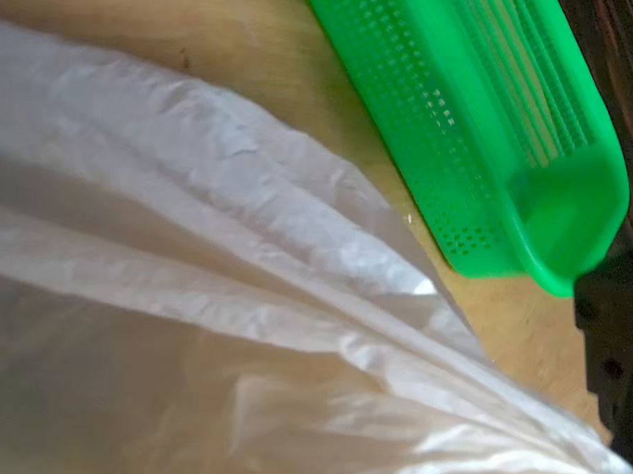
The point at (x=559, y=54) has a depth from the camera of 0.49 metres.
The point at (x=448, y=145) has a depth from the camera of 0.36 metres.
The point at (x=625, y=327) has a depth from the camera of 0.13 metres.
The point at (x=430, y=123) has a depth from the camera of 0.36 metres.
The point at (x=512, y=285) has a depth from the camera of 0.49 metres.
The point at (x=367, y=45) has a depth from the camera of 0.38 metres.
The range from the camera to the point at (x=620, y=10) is 0.62 metres.
